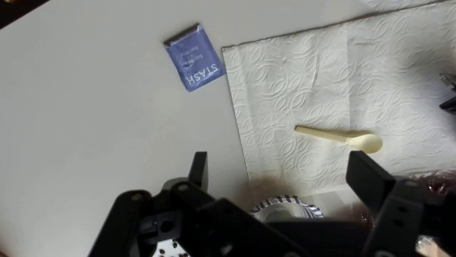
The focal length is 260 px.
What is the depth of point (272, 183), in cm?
45.3
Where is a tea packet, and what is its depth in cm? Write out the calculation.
Pixel: (195, 59)
Opposite edges: (180, 32), (208, 83)
Size in pixels = sqrt((208 - 180)^2 + (83 - 32)^2) = 58 px
Real size: about 8.0 cm
Depth = focal length * real size / size in pixels = 260 * 8.0 / 58 = 35.9 cm
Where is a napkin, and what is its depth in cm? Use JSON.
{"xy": [302, 81], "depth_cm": 39.1}
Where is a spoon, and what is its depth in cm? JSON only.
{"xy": [342, 138], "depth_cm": 41.6}
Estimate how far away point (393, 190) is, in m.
0.112
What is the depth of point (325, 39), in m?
0.370
